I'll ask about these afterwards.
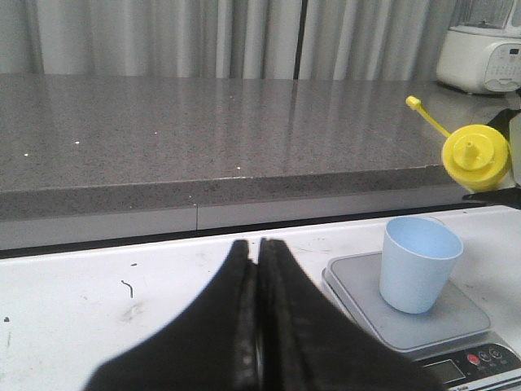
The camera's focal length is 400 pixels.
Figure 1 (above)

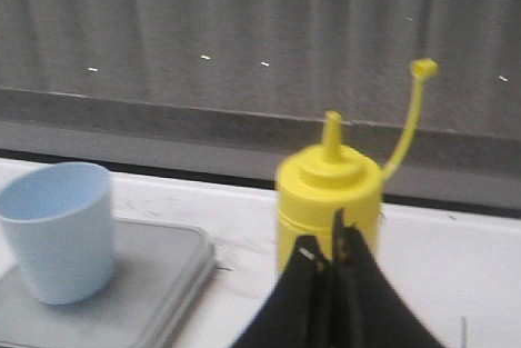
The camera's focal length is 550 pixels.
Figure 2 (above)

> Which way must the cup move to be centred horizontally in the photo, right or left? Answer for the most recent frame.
Right
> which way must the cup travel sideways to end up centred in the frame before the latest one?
Left
